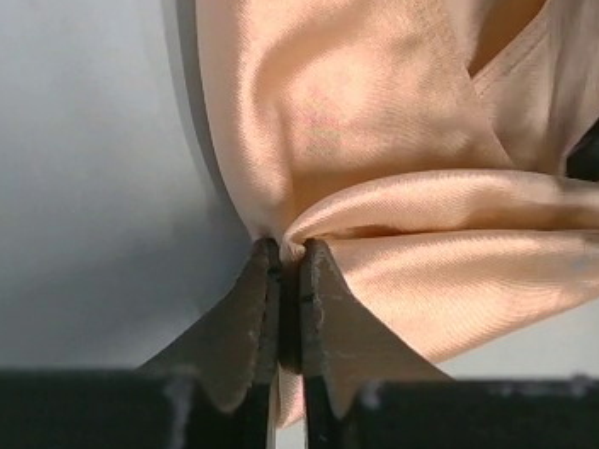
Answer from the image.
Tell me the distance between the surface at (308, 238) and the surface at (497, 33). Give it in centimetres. 11 centimeters
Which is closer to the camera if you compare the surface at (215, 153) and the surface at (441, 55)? the surface at (215, 153)
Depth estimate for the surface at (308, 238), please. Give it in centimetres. 14 centimeters
